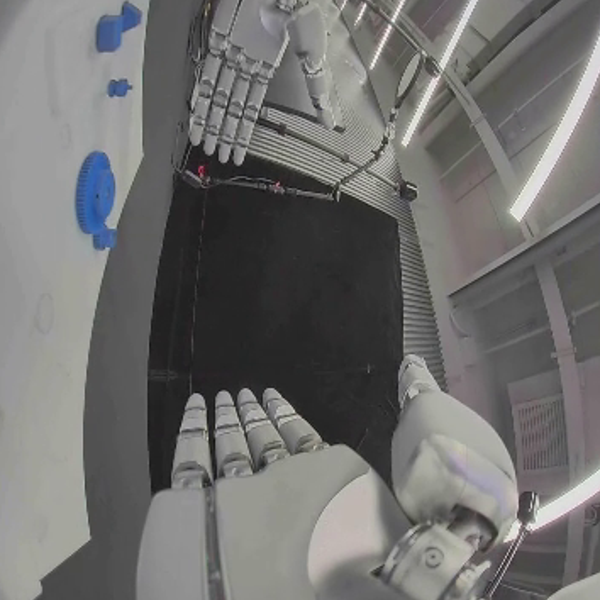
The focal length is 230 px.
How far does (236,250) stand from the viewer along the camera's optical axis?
97.7 cm

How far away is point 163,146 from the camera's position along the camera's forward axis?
0.41m

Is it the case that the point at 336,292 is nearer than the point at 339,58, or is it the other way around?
the point at 336,292

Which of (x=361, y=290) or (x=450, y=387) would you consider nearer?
(x=361, y=290)

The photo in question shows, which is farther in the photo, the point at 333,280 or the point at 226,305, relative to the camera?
the point at 333,280

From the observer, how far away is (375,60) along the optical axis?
2.47 meters

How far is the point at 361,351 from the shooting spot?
1.14 metres

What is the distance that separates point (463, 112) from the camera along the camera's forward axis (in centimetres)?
195.0

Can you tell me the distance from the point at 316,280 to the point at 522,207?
1.38m

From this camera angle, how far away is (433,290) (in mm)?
1783

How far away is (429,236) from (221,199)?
76.38 inches

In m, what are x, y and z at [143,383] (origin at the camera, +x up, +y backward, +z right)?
(-0.140, -0.431, -0.348)

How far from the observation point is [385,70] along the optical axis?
2579 mm

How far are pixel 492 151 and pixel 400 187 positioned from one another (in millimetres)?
1364

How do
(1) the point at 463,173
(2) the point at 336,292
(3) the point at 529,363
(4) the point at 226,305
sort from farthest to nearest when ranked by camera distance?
(1) the point at 463,173 → (3) the point at 529,363 → (2) the point at 336,292 → (4) the point at 226,305

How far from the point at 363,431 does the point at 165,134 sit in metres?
1.18

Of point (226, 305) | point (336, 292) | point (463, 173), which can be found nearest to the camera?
point (226, 305)

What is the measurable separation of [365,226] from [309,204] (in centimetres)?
38.6

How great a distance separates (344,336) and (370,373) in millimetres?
217

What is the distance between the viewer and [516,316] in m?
1.55

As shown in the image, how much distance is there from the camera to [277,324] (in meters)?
0.99

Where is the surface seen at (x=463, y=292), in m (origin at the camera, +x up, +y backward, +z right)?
(0.077, -1.839, 1.569)

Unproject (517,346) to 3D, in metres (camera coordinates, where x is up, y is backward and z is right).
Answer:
(-0.348, -1.564, 2.129)
